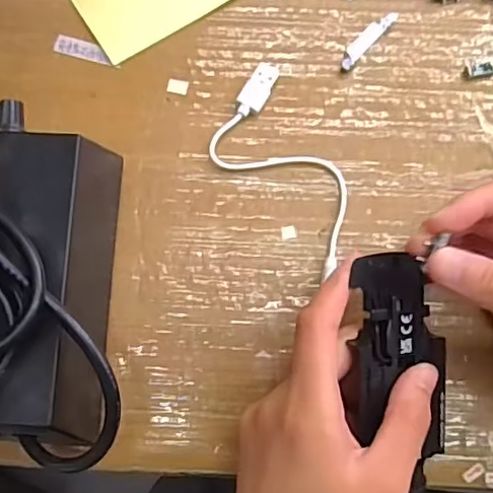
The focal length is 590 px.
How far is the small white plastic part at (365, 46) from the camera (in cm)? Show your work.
Edges: (394, 12), (340, 71)
True span ≈ 4.3 cm
Span in pixels = √((394 − 340)² + (71 − 12)²) = 80 px
Depth = focal length × true span / span in pixels = 590 × 4.3 / 80 = 31.7 cm
